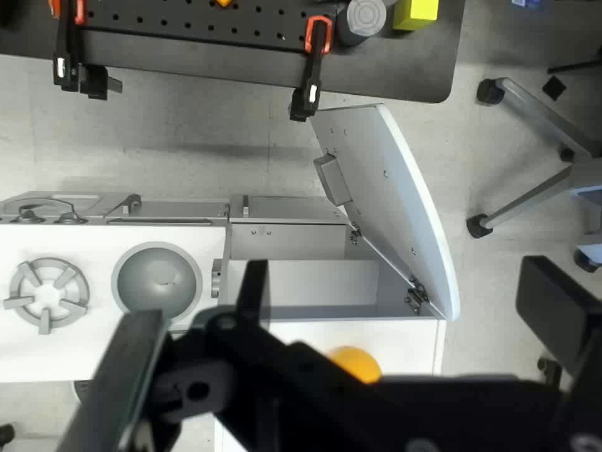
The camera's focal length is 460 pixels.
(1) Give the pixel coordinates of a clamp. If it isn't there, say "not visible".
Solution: x=313, y=76
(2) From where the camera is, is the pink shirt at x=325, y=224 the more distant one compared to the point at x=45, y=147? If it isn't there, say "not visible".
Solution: not visible
